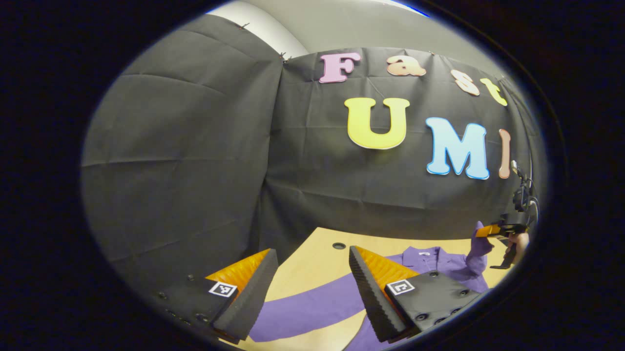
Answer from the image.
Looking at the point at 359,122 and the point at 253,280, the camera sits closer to the point at 253,280.
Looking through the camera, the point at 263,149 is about 106.5 cm away.
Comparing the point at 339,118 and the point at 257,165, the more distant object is the point at 257,165.
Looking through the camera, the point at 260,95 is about 93.9 cm away.
